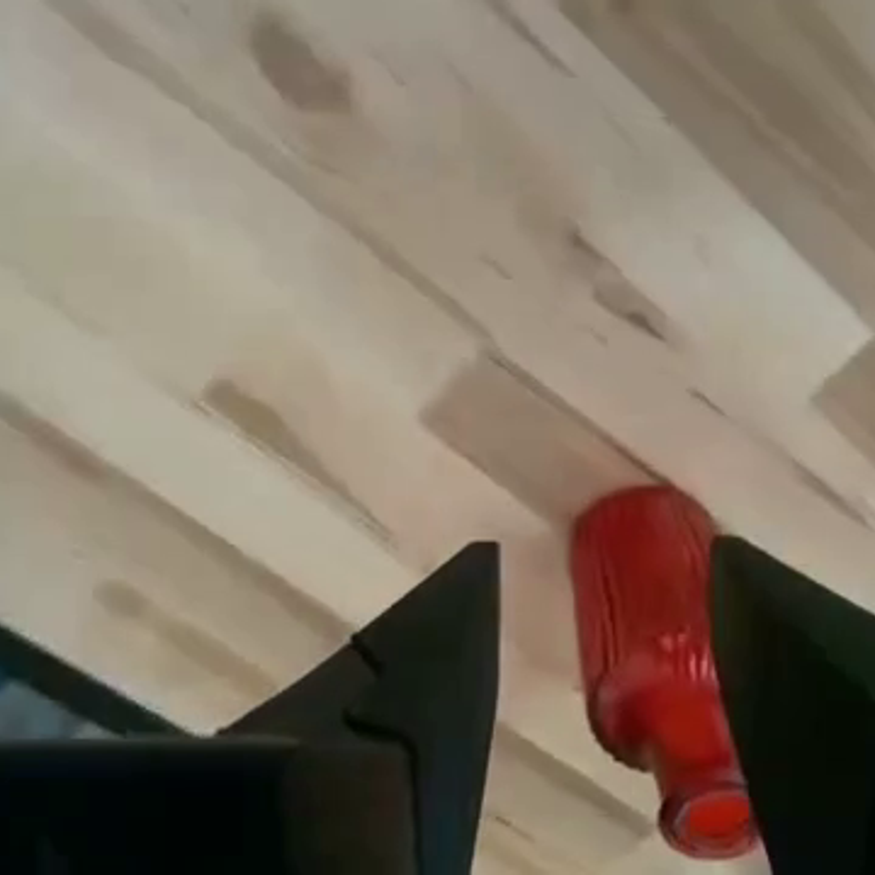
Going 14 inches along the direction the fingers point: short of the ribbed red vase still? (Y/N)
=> N
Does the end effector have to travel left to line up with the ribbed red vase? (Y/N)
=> N
